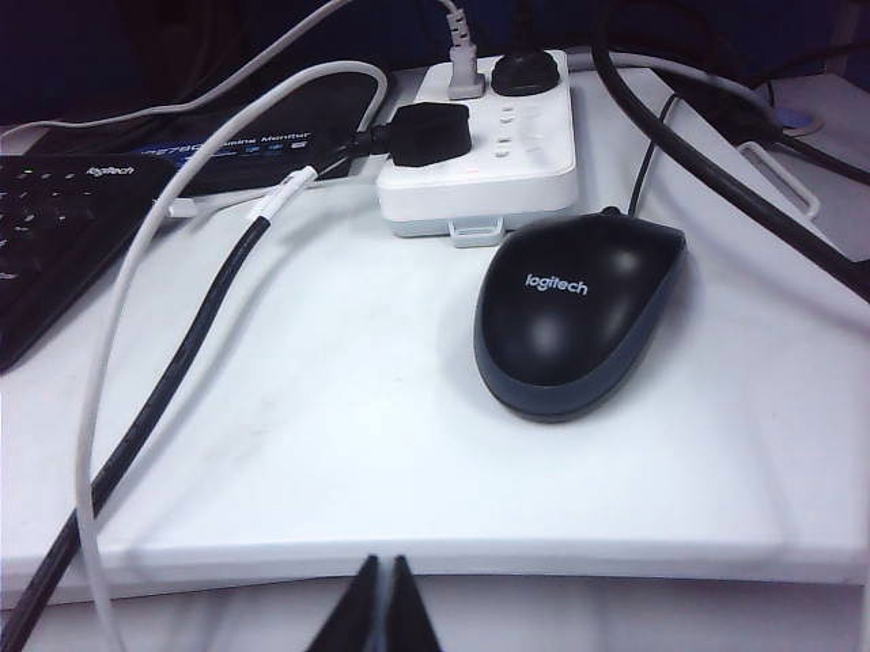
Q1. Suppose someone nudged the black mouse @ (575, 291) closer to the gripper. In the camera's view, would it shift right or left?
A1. left

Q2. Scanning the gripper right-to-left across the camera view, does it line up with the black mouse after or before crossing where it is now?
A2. before

